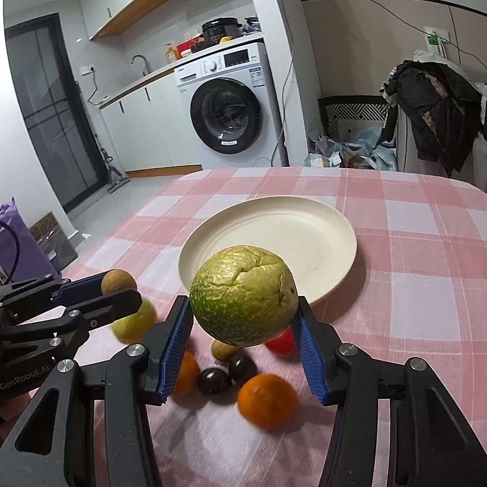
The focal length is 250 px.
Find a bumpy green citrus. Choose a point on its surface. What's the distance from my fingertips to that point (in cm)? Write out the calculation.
Where the fingertips would meet: at (242, 309), depth: about 12.9 cm
Bumpy green citrus: at (243, 295), depth: about 9.3 cm
Ahead = object depth - fingertip depth = 9.3 - 12.9 = -3.6 cm
Right of the fingertips: about 0.0 cm
Down from the fingertips: about -1.6 cm
Distance = sqrt(ahead^2 + right^2 + down^2) = sqrt((-3.6)^2 + 0.0^2 + (-1.6)^2) = 3.9 cm
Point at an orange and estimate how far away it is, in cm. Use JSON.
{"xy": [268, 402], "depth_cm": 13.3}
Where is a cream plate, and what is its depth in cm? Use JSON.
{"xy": [306, 232], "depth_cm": 30.4}
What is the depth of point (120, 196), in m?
2.254
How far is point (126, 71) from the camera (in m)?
2.325
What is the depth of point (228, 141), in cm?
154.7
